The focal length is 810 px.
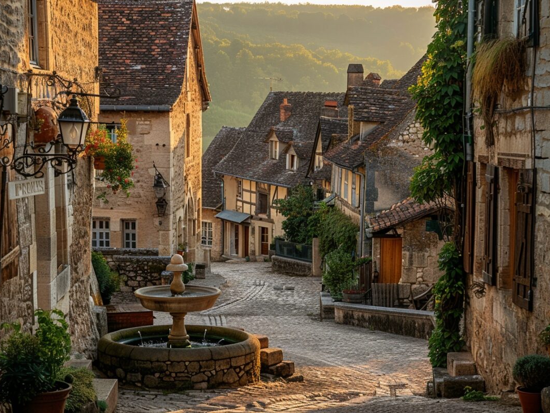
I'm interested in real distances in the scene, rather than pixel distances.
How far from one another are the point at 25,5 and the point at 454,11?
5.26m

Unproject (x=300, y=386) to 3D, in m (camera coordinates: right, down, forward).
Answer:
(0.35, 2.51, 11.30)

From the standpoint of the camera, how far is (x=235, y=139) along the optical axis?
137ft

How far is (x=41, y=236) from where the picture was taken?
29.6 ft

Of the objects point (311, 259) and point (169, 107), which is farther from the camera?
point (311, 259)

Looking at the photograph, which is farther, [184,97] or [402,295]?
[184,97]

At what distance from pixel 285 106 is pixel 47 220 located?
97.1 feet

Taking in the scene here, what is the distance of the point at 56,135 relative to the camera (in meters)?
8.59

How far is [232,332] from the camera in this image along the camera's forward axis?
1237 centimetres

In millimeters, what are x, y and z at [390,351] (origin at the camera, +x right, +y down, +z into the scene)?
(2055, 2584, 14451)

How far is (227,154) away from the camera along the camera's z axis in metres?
39.5

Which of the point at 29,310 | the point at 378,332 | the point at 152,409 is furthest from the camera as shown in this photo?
the point at 378,332

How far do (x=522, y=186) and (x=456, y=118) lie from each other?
296 cm

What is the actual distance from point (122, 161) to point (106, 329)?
112 inches

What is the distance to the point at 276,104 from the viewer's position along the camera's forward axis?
39506 millimetres

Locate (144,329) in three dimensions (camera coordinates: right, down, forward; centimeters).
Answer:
(-202, 190, 1249)

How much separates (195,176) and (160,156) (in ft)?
19.0

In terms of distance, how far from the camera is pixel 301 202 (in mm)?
30537

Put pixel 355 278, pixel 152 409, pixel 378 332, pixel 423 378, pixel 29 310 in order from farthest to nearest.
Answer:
pixel 355 278 > pixel 378 332 > pixel 423 378 > pixel 152 409 > pixel 29 310

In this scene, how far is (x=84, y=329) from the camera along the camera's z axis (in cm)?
1135

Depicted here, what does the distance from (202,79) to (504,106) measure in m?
19.8

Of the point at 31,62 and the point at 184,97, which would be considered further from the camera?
the point at 184,97

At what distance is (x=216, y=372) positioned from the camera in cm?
1086
